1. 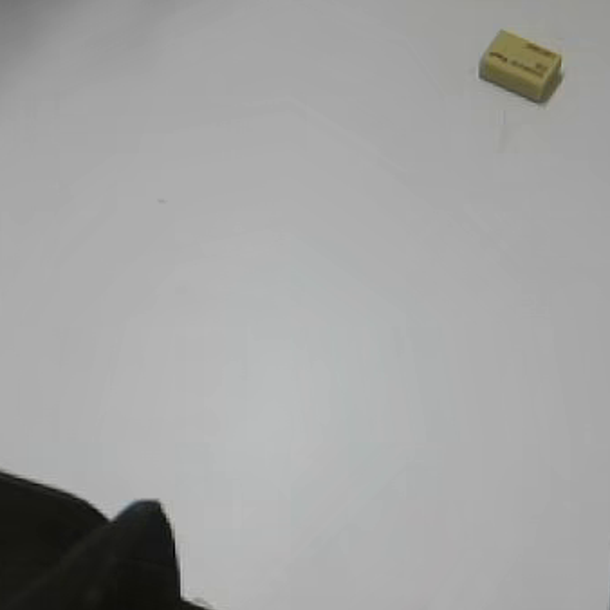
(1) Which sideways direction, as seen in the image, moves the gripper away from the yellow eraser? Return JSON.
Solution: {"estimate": "left"}
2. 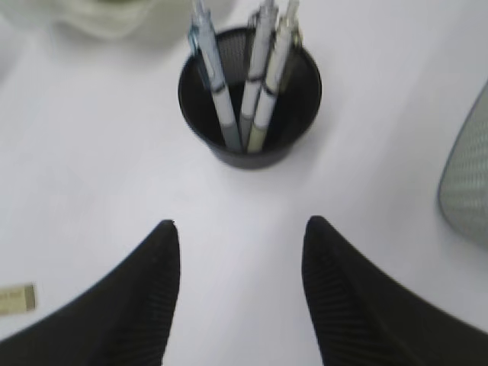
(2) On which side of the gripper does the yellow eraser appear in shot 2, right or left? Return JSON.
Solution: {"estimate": "left"}
